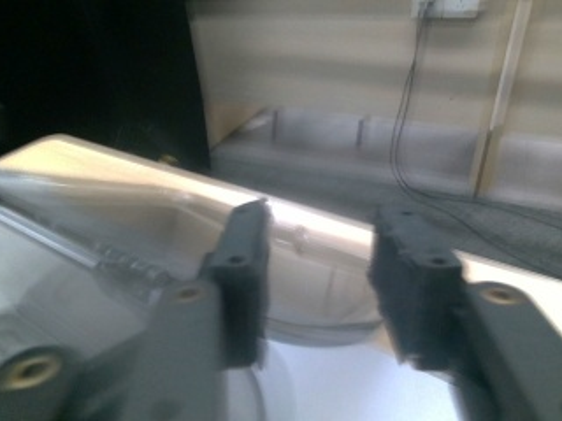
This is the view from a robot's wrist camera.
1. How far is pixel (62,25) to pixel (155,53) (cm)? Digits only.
29.8
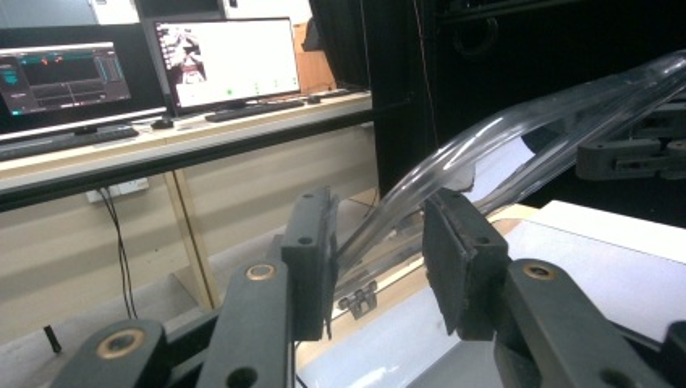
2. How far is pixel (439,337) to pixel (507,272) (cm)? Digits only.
24.2
